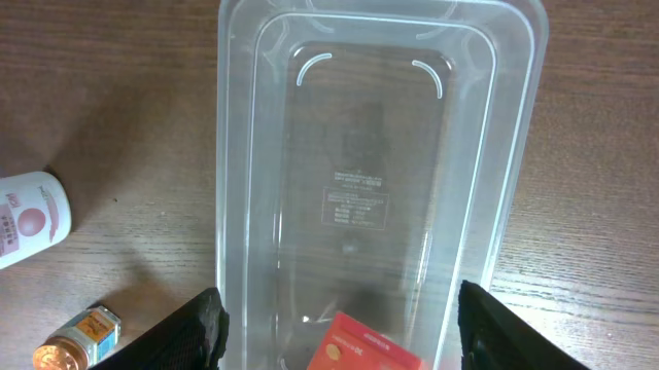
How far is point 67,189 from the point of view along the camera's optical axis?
0.282 metres

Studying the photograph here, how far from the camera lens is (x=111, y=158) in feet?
0.887

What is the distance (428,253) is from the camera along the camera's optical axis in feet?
0.853

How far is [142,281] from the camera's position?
0.970ft

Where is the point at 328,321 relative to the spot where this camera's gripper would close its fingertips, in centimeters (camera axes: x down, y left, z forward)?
(8.3, -0.2, 18.9)

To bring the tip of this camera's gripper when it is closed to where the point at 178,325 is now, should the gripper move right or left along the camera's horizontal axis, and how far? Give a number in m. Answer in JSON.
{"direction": "left", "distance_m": 0.032}

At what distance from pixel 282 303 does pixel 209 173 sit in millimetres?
126

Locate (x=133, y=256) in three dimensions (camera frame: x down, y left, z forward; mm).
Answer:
(64, 169, 290)

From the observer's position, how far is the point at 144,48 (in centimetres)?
24.6

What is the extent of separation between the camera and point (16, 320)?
323 millimetres

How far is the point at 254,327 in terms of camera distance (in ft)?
0.966

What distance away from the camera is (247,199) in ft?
0.869

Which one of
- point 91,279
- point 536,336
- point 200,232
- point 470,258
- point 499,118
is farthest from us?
point 91,279

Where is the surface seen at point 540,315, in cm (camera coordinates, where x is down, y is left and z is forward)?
(10.4, -16.9, 26.2)

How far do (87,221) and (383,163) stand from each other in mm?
257

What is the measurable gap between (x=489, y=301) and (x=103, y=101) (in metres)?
0.295

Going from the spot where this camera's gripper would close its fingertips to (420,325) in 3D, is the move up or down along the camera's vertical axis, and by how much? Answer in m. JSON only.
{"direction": "down", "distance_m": 0.083}

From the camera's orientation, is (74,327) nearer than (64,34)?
No

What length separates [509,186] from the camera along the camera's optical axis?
241mm

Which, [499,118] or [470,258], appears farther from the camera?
[470,258]

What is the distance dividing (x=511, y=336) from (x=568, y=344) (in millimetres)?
275

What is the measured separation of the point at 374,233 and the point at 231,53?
170 millimetres

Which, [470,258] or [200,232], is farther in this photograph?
[200,232]

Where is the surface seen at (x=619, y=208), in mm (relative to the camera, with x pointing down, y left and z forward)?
(17, -209, 236)

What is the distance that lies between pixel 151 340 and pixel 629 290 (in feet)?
1.066

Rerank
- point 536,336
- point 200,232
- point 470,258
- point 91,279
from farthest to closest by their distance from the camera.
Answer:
1. point 91,279
2. point 200,232
3. point 470,258
4. point 536,336

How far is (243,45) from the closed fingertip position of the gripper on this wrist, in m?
0.117
